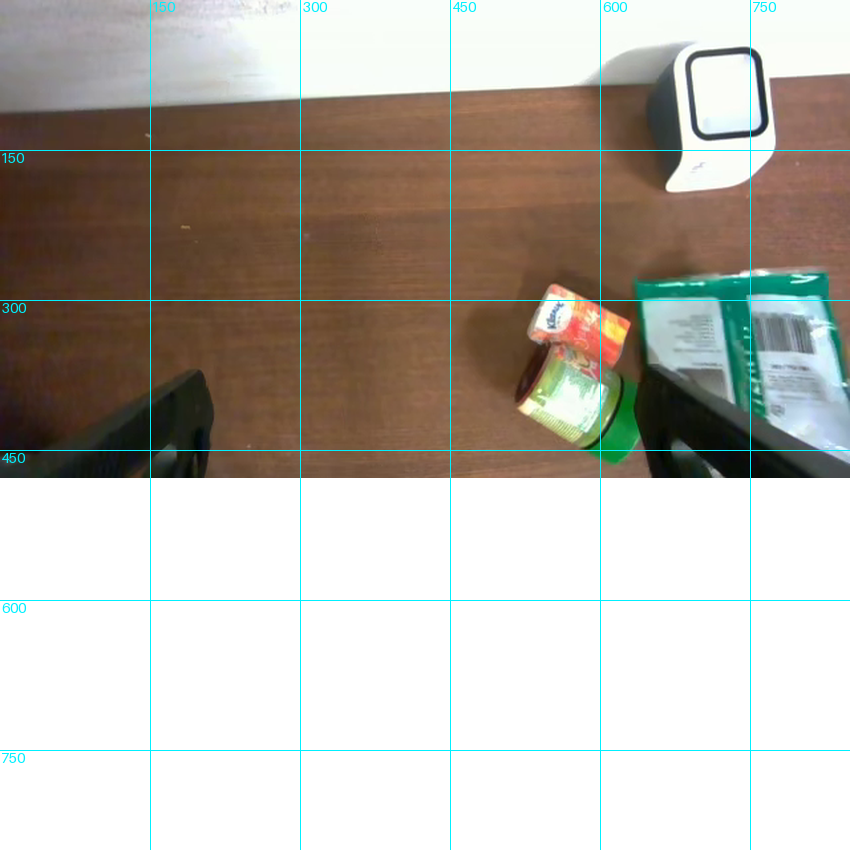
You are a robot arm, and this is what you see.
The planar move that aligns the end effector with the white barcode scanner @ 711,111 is 26.6 cm right and 0.4 cm up.
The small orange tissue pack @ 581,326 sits 28.1 cm from the gripper's fingertips.
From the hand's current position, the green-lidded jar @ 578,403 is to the right.
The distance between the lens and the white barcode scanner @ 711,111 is 39.9 cm.
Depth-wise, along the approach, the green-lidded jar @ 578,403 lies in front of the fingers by 16.5 cm.
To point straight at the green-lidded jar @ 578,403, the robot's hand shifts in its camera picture down.
